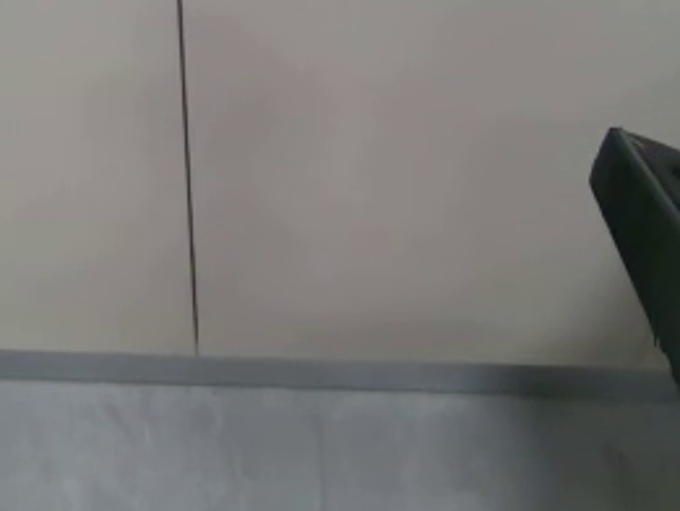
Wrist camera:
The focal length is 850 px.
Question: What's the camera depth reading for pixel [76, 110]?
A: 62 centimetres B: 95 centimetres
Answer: A

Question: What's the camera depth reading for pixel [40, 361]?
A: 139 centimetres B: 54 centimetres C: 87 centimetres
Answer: C

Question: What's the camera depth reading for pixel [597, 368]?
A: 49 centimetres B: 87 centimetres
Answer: B

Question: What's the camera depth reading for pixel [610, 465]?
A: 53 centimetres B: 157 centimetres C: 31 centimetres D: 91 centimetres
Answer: D

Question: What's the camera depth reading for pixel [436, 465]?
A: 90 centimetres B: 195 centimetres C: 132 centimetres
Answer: A

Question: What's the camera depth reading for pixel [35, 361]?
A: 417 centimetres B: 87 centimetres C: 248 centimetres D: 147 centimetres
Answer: B

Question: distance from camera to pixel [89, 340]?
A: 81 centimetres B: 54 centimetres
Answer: A

